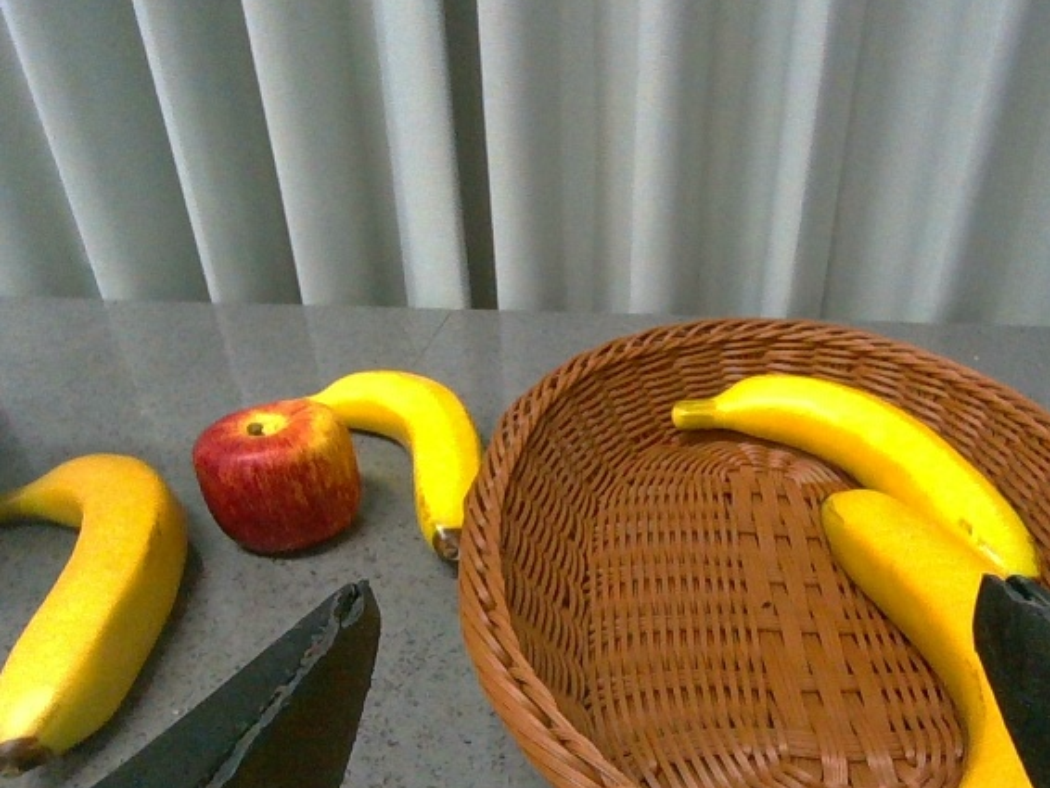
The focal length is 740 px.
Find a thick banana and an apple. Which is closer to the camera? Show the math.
Thick banana: at (843, 423), depth ≈ 37.4 cm
Apple: at (273, 464), depth ≈ 32.7 cm
Compare the depths: 32.7 < 37.4
Answer: apple
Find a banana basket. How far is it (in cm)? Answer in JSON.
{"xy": [678, 655], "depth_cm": 28.6}
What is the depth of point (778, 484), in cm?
38.4
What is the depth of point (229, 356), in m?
0.550
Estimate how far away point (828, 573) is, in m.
0.326
